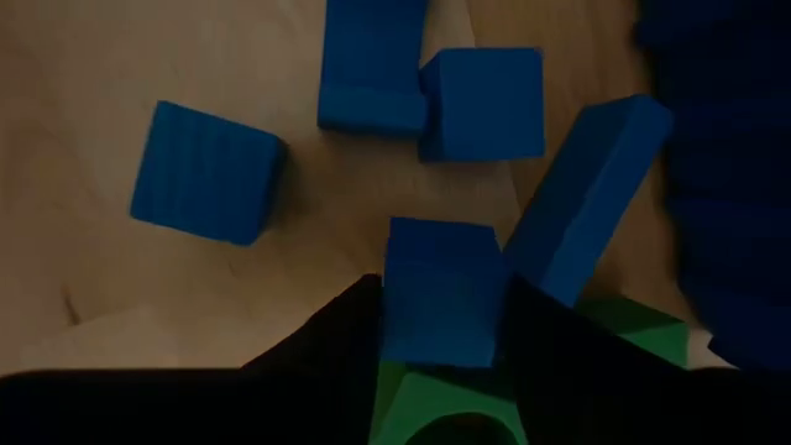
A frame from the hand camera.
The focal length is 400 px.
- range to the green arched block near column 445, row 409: 11.8 cm
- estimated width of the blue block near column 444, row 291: 2.6 cm
